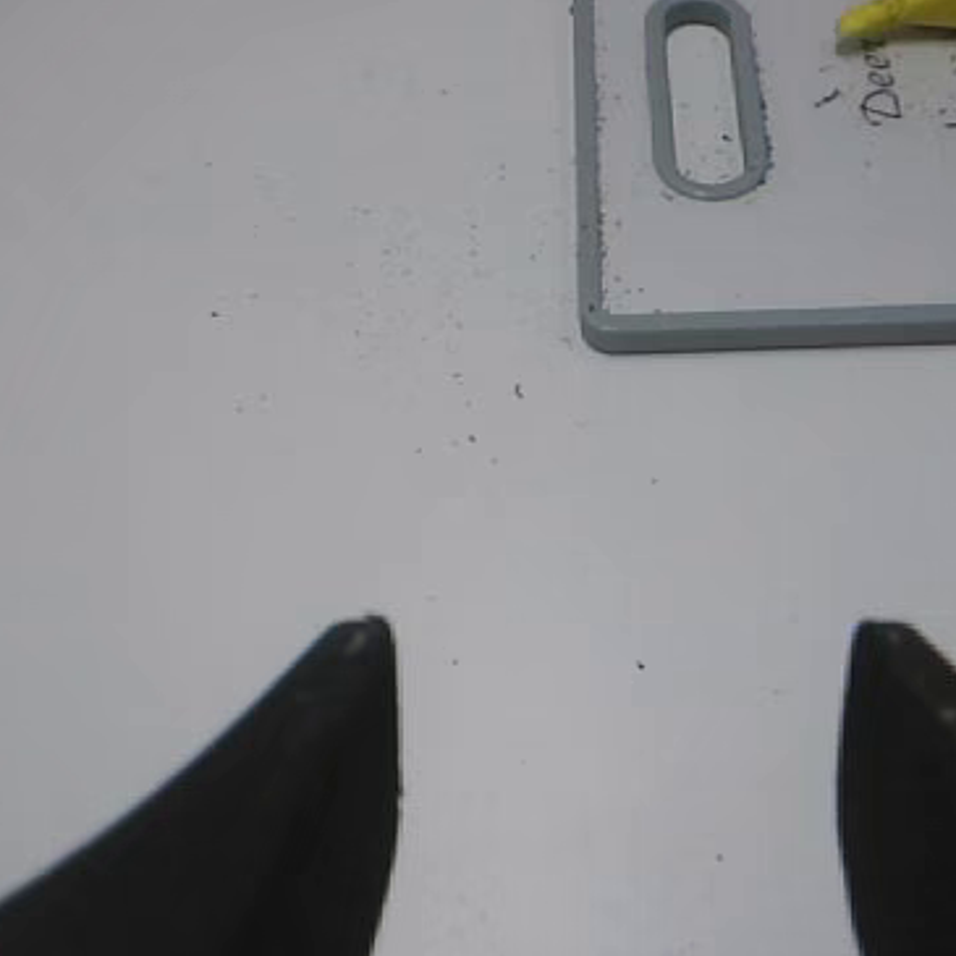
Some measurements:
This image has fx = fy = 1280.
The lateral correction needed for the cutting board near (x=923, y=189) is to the right.
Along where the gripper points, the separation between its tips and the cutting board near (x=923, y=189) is 13.2 in.
